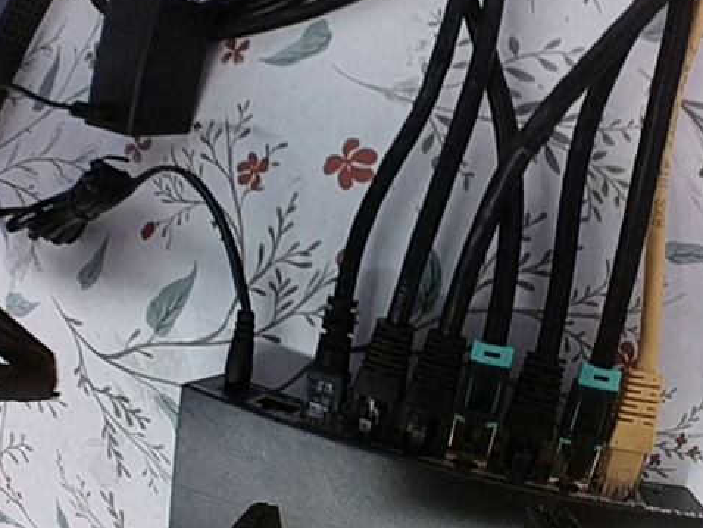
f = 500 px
Q: Rotate this image 180 degrees: would the thin power lead at pixel (x=236, y=358) then appear higher than the power adapter at pixel (x=146, y=59)?
A. no
B. yes
A: B
Q: Scanning this photo from bottom to top, which do you reach first, the power adapter at pixel (x=146, y=59) or the thin power lead at pixel (x=236, y=358)?
A. the thin power lead
B. the power adapter
A: A
Q: If the gripper must move toward the power adapter at pixel (x=146, y=59), should it shift left or right in this view?
A. right
B. left
A: B
